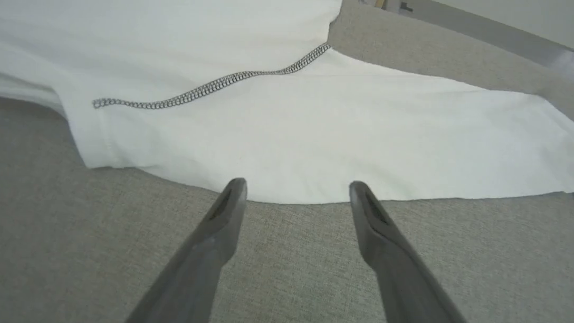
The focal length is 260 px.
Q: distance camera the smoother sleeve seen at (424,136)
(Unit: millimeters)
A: around 203 mm
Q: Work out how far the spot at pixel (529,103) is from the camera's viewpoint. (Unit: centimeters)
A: around 25 cm
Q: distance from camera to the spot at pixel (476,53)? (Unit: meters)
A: around 0.28 m
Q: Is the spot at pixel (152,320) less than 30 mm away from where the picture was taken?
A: no
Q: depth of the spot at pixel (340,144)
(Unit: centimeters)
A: around 19 cm
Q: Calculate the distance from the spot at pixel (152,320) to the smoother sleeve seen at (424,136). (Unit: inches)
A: around 8 in
